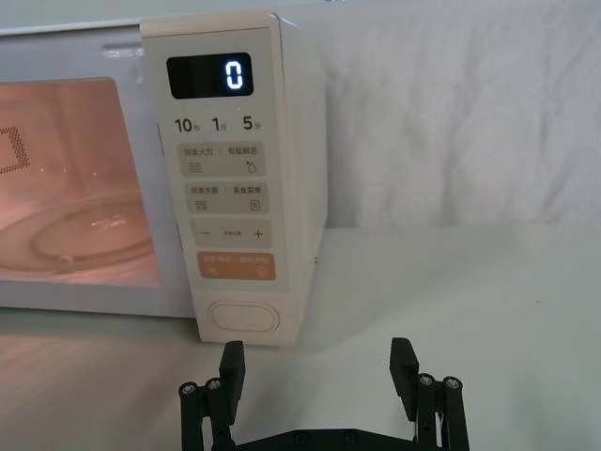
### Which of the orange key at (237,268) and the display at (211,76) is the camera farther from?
the orange key

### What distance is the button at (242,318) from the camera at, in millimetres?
~289 millimetres

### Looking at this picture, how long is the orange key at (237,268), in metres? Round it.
~0.06 metres

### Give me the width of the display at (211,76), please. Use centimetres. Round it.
~2 centimetres

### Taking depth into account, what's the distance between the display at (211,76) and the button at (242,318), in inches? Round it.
~7 inches

